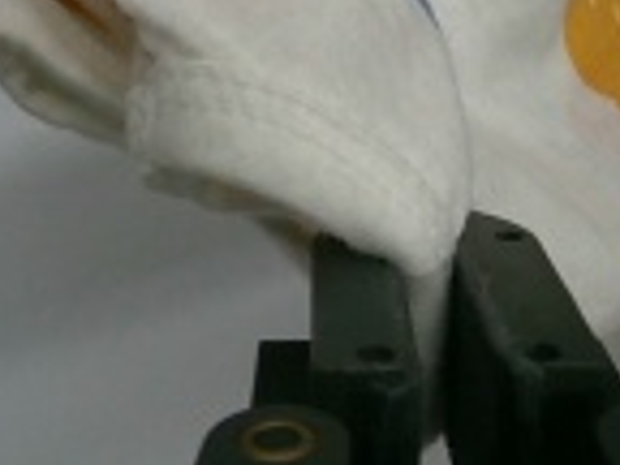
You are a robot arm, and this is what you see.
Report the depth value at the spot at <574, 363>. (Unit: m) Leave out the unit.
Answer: 0.075
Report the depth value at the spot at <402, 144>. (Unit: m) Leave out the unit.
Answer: 0.088
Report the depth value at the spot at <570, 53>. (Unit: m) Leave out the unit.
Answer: 0.142
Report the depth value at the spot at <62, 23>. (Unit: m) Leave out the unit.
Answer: 0.095
